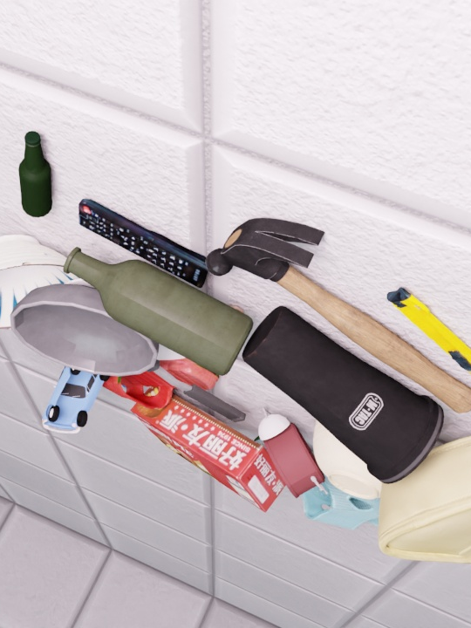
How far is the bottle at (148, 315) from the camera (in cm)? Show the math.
Edge pixels: (67, 256), (241, 350)
True size parallel to the image plane ≈ 21.1 cm
Size in pixels = √((241 - 67)² + (350 - 256)²) = 198 px
Focal length ≈ 800 px
Distance = focal length · true size / size in pixels = 800 · 21.1 / 198 = 85.3 cm
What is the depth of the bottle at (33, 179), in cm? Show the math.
Edge pixels: (31, 130), (39, 217)
True size parallel to the image plane ≈ 8.7 cm
Size in pixels = √((39 - 31)² + (217 - 130)²) = 87 px
Distance = focal length · true size / size in pixels = 800 · 8.7 / 87 = 80.0 cm
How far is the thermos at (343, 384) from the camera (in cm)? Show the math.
Edge pixels: (266, 316), (425, 457)
True size parallel to the image plane ≈ 22.8 cm
Size in pixels = √((425 - 266)² + (457 - 316)²) = 213 px
Distance = focal length · true size / size in pixels = 800 · 22.8 / 213 = 85.6 cm
